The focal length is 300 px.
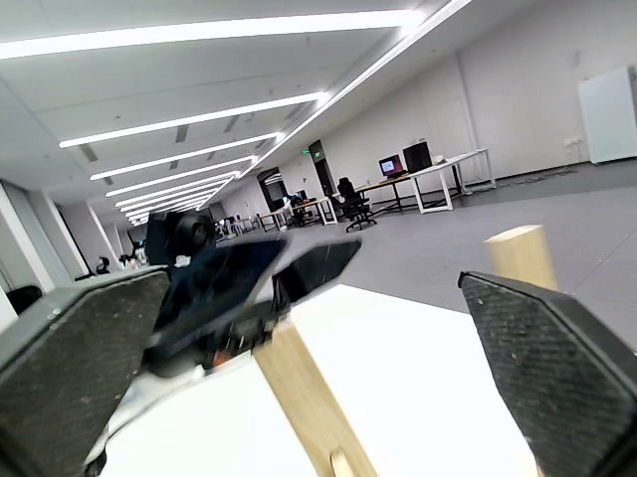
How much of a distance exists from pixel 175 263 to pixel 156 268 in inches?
3.83

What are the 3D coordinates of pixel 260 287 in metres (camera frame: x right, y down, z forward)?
(-0.028, 0.016, 0.148)

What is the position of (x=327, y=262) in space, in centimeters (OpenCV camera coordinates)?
(0.7, 0.4, 18.7)

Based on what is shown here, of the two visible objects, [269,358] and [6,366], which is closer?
[6,366]

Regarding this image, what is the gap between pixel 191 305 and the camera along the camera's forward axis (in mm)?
158

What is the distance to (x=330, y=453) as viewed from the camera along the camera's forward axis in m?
0.198

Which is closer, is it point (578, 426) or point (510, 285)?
point (578, 426)

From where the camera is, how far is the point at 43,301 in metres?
0.064

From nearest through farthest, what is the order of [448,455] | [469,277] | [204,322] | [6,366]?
1. [6,366]
2. [469,277]
3. [204,322]
4. [448,455]

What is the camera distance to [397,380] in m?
0.447

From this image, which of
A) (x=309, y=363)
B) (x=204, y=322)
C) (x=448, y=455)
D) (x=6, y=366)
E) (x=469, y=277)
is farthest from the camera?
(x=448, y=455)

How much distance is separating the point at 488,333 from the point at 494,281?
1.5 cm

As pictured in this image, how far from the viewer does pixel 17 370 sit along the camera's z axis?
0.048 m

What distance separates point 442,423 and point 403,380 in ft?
0.312

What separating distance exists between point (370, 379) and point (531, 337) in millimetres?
439

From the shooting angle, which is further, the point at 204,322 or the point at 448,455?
the point at 448,455

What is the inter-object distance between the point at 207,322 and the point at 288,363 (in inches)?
2.54

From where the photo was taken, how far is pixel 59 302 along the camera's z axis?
0.202ft

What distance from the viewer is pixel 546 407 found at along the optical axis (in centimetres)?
6.3

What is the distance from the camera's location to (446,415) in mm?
360

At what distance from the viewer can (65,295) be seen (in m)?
0.064

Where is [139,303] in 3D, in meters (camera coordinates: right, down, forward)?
(-0.048, 0.013, 0.082)

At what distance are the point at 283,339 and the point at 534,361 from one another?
0.145 m
